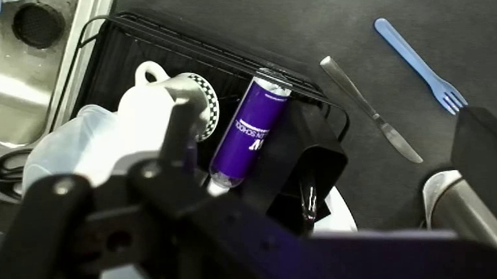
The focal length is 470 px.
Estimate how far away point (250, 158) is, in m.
0.577
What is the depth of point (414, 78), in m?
0.639
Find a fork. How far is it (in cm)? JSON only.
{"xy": [443, 89], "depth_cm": 64.2}
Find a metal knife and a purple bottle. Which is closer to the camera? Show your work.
Metal knife: pixel (331, 67), depth ~ 62.8 cm
Purple bottle: pixel (262, 104), depth ~ 55.1 cm
Comparison: 55.1 < 62.8
Answer: purple bottle
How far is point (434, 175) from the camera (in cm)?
69.2
